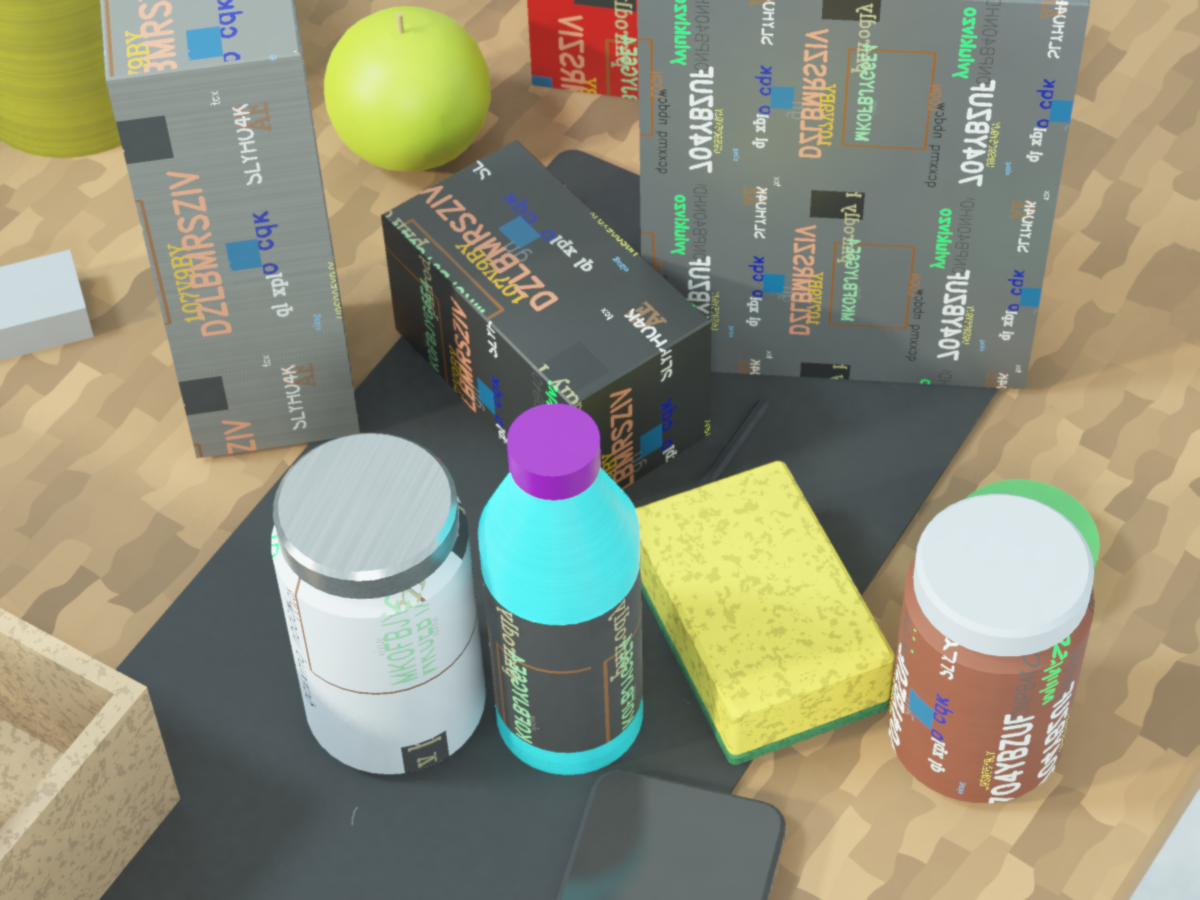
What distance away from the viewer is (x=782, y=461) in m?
1.02

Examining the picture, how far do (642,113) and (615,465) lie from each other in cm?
14.3

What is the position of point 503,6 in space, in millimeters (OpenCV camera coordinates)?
(-45, -208, 1197)

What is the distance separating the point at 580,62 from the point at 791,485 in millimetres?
268

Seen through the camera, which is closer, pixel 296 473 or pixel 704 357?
pixel 296 473

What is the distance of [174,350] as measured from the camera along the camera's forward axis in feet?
3.21

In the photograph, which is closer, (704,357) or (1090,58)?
(704,357)

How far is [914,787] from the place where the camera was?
3.058 feet

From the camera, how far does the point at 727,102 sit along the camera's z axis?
36.65 inches

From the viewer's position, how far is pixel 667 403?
995mm

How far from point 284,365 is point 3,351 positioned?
0.14 meters

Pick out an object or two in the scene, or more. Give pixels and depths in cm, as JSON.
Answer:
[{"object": "box", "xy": [233, 216], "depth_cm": 92.6}]

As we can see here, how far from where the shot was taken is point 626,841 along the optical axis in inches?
35.77

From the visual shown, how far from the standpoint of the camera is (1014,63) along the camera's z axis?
2.963ft

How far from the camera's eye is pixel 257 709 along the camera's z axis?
3.137ft

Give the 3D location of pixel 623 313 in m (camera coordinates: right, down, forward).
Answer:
(0.009, -0.052, 0.979)

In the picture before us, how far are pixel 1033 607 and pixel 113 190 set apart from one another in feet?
1.59

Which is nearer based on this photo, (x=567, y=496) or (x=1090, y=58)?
(x=567, y=496)
